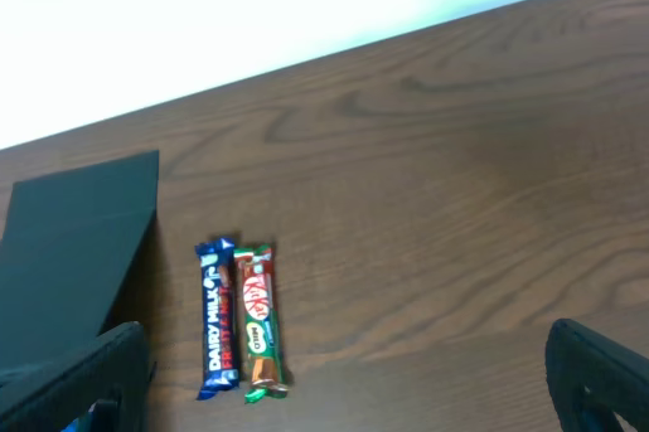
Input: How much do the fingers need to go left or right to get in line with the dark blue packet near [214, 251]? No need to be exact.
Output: 13 centimeters left
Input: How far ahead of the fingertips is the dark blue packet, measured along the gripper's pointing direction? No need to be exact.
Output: 28 centimeters
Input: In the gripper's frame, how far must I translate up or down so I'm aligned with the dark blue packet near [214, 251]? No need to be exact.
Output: 14 centimeters down
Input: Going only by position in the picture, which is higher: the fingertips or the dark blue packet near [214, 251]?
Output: the dark blue packet near [214, 251]
